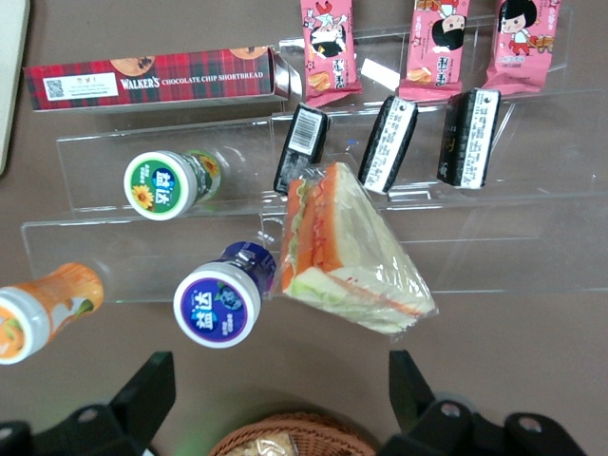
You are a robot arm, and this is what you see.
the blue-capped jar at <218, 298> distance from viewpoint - 23.2 centimetres.
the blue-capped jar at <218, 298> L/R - Left.
